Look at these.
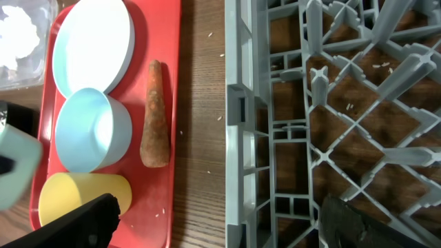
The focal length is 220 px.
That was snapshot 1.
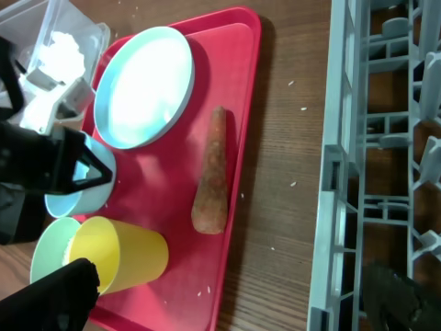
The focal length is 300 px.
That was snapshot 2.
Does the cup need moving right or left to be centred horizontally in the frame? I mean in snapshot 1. right
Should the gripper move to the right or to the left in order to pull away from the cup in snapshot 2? right
